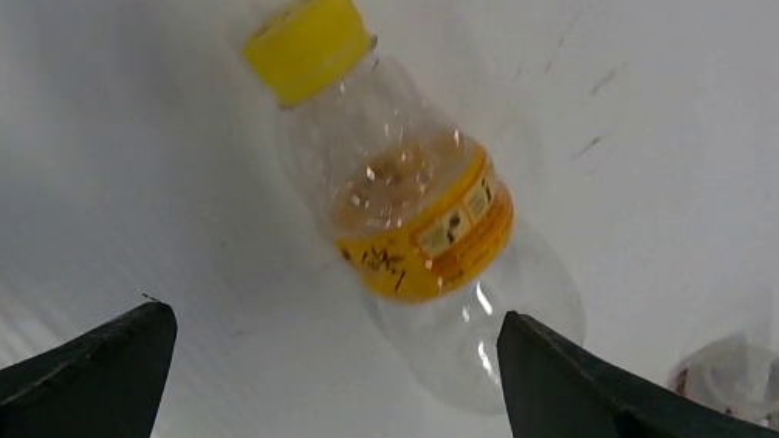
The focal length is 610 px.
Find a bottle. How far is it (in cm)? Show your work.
Pixel: (404, 192)
Edges: (336, 247), (483, 150)
Span in the image = sqrt((483 - 336)**2 + (247 - 150)**2) = 176 px
Physical span ~ 5.2 cm
Depth = focal length * physical span / span in the image = 610 * 5.2 / 176 = 18.0 cm
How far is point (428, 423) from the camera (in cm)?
28.7
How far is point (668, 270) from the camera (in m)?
0.302
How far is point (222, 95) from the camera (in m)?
0.186
